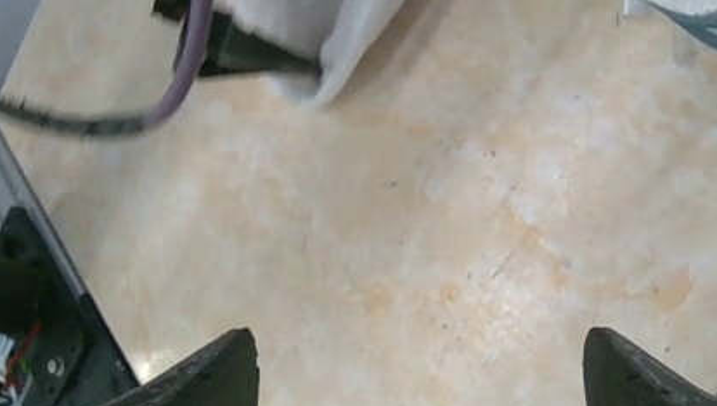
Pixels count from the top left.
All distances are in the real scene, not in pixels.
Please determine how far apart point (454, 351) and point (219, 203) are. 21.9 cm
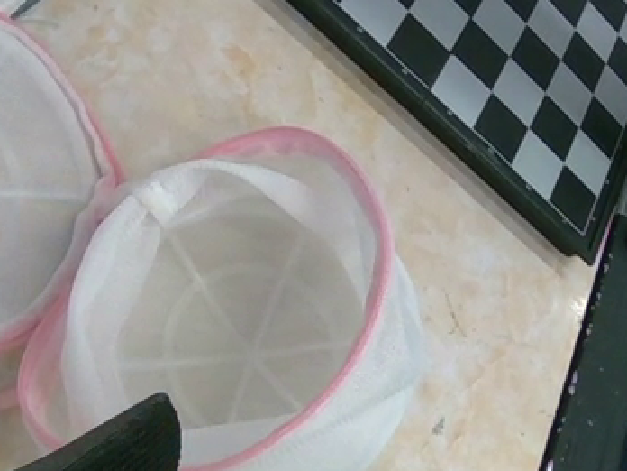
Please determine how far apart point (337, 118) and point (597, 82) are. 21.8 cm
